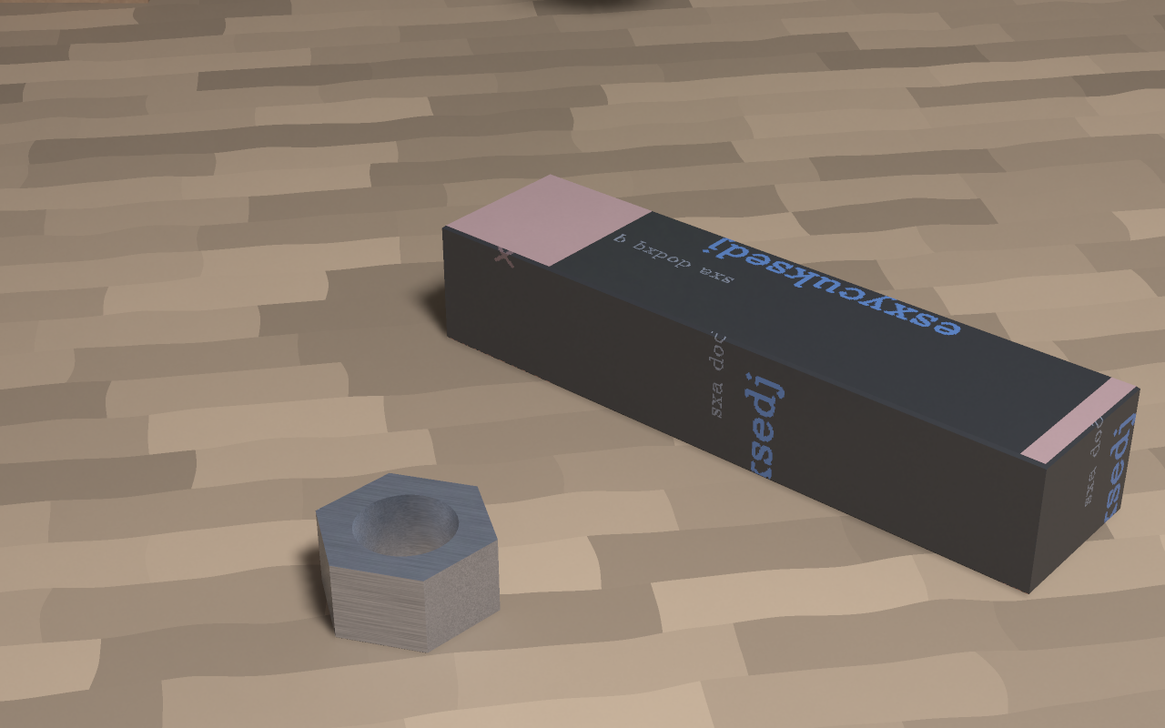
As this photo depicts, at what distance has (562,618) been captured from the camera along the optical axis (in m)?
0.443

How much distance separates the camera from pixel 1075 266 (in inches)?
23.33

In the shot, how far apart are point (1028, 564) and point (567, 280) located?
144 millimetres

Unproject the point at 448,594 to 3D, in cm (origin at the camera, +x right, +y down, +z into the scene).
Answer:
(-3.0, 5.2, 42.9)

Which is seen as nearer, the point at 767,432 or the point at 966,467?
the point at 966,467

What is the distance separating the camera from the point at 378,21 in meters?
0.781

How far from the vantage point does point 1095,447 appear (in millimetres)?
450

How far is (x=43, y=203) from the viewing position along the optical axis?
2.083 feet

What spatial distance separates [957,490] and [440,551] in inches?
4.82

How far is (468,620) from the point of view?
43.8 centimetres

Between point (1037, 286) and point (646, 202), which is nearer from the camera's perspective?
point (1037, 286)

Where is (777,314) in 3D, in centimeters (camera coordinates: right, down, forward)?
(5.0, -1.3, 49.2)

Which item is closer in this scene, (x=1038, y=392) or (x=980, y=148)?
(x=1038, y=392)

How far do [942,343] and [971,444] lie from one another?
0.043 meters

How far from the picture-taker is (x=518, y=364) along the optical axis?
1.767 feet

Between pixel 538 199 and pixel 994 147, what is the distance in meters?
0.199

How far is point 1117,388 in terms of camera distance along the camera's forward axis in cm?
46.0
